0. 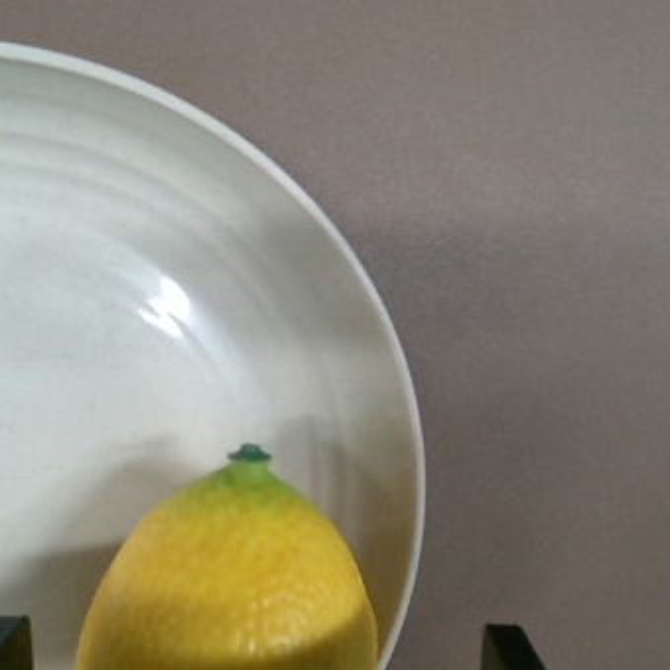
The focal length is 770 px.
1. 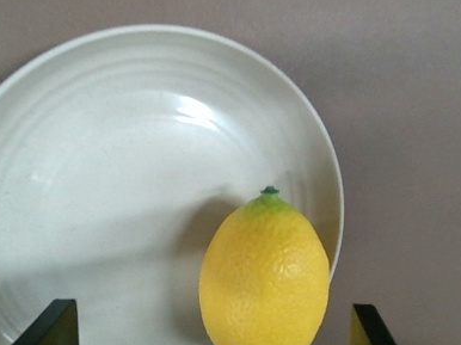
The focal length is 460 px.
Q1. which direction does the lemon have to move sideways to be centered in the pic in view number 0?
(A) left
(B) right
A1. (B) right

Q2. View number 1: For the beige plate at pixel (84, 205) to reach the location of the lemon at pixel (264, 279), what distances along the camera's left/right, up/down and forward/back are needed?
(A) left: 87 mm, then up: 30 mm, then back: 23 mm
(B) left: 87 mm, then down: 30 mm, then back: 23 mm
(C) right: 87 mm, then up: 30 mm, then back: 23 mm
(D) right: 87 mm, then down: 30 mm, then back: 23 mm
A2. (D) right: 87 mm, then down: 30 mm, then back: 23 mm

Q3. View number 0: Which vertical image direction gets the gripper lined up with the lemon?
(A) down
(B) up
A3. (B) up

